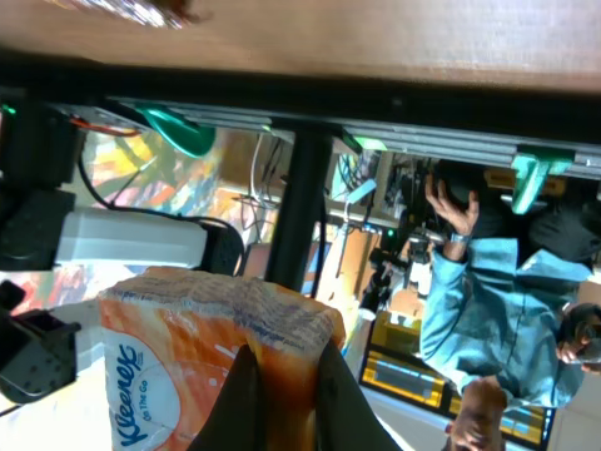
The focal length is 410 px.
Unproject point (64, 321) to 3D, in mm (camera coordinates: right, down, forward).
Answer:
(-231, 94, 384)

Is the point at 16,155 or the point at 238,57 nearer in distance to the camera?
the point at 238,57

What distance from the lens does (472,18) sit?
0.12m

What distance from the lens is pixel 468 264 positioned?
1.23 metres

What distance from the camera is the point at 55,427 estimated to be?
37.85 inches

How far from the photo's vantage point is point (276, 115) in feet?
0.75

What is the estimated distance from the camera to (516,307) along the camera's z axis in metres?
1.17

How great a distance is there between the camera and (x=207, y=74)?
0.770 ft

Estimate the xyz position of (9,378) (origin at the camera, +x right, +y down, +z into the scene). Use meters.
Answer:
(-0.242, 0.127, 0.322)

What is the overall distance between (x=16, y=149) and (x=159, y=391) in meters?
0.31

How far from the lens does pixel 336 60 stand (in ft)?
0.58

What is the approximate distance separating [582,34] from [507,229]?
3.818 feet

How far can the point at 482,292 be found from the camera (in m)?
1.21

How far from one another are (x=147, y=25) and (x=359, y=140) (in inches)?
5.25

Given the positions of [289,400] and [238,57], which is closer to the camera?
[289,400]

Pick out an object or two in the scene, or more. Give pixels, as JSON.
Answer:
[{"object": "orange tissue pack", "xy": [182, 338]}]

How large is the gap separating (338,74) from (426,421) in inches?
168.02

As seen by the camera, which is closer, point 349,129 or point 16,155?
point 349,129
